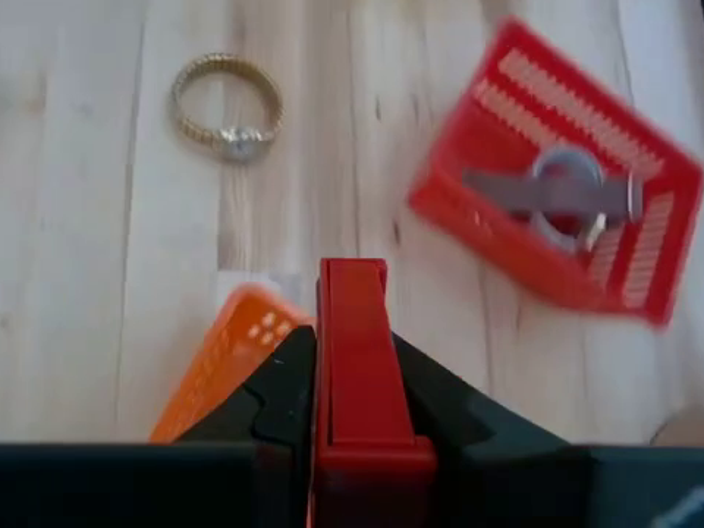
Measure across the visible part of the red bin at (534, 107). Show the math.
Physical size ≈ 11.6 cm
Edges: (514, 279), (629, 109)
Size in pixels = sqrt((629 - 514)^2 + (279 - 109)^2) = 205 px
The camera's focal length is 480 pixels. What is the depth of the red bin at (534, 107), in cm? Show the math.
Distance = focal length * physical size / size in pixels = 480 * 11.6 / 205 = 27.2 cm
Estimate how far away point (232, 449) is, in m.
0.036
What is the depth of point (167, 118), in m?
0.253
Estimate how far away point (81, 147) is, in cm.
23.7
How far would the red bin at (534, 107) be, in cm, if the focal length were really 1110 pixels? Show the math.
Distance = focal length * physical size / size in pixels = 1110 * 11.6 / 205 = 62.8 cm
